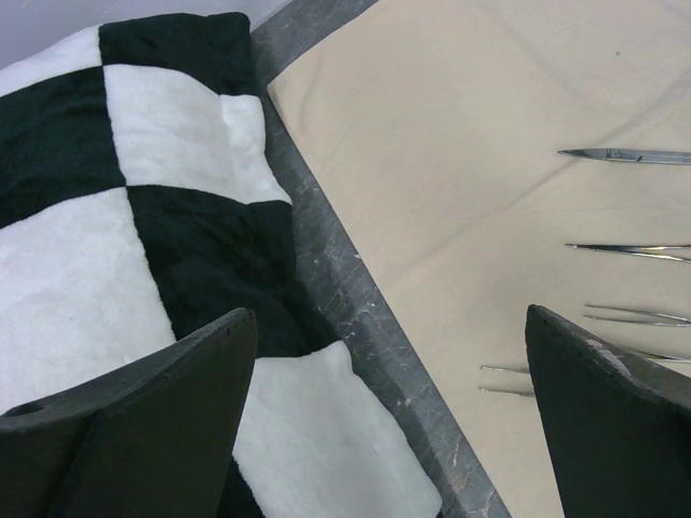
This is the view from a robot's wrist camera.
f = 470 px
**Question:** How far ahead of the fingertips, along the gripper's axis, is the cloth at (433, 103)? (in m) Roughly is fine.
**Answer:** 0.34

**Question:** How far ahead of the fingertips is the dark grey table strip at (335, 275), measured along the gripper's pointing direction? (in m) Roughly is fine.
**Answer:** 0.19

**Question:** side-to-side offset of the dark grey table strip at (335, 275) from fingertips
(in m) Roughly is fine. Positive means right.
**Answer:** -0.05

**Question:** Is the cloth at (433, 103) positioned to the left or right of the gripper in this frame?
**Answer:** right

